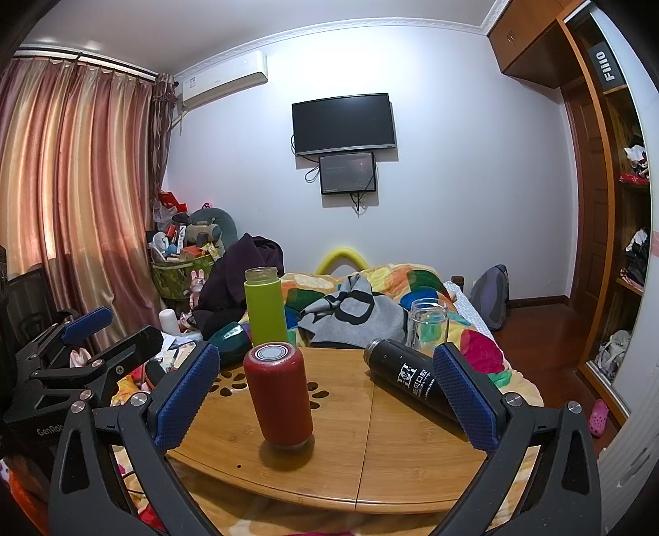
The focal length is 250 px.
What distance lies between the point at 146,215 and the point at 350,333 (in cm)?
209.9

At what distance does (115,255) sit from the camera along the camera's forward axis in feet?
4.636

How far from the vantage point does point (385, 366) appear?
34.5cm

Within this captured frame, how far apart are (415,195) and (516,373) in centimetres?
150.7

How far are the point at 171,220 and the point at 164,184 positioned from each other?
1.601ft

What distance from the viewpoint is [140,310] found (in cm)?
157.5

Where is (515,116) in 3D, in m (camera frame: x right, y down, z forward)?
(1.569, -1.283, 1.317)

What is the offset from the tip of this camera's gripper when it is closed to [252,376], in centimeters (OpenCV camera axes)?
(-6.6, 5.8, 8.7)

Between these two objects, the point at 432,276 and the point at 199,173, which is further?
the point at 199,173

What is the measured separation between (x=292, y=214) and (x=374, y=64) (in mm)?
1409

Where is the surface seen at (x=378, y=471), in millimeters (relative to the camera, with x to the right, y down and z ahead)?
(59, 209, 205)

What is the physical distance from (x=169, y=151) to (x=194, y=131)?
34.9 centimetres

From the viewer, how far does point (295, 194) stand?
6.175 feet

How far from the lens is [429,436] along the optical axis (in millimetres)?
243

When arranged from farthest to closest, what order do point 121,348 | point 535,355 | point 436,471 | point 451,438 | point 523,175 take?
1. point 523,175
2. point 535,355
3. point 451,438
4. point 436,471
5. point 121,348

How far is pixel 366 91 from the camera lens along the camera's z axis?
5.071 ft

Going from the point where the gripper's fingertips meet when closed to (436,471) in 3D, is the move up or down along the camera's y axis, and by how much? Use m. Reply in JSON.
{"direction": "down", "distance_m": 0.172}

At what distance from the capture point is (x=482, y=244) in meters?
1.682

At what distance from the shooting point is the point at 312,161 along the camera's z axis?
178.6cm

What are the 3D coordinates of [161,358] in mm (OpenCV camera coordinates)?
(-599, 313, 767)

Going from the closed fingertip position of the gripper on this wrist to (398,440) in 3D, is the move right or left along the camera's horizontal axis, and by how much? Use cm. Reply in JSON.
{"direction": "right", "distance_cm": 8.8}

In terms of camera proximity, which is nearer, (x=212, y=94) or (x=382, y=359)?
(x=382, y=359)

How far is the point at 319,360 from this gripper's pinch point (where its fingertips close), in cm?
35.0

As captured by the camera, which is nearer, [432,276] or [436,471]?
[436,471]

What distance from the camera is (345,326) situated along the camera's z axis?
0.634m

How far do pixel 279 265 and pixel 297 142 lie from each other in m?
1.041

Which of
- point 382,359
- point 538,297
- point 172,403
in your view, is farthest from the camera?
point 538,297
